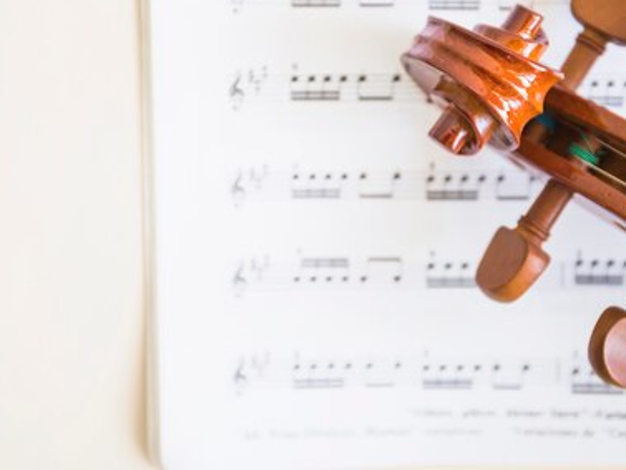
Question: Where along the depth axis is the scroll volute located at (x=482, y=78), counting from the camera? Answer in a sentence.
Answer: The range from the camera to the scroll volute located at (x=482, y=78) is 35.8 cm.

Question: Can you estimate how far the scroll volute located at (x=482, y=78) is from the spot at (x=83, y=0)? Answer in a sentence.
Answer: The spot at (x=83, y=0) and the scroll volute located at (x=482, y=78) are 14.4 cm apart.

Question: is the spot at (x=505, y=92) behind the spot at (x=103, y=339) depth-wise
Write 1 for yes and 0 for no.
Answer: 0

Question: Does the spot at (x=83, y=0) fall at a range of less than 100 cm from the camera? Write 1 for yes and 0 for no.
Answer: 1

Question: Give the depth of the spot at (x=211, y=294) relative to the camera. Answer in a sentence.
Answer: The spot at (x=211, y=294) has a depth from the camera of 43.5 cm.

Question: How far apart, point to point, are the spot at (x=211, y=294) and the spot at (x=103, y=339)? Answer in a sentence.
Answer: The distance from the spot at (x=211, y=294) to the spot at (x=103, y=339) is 4.2 cm.

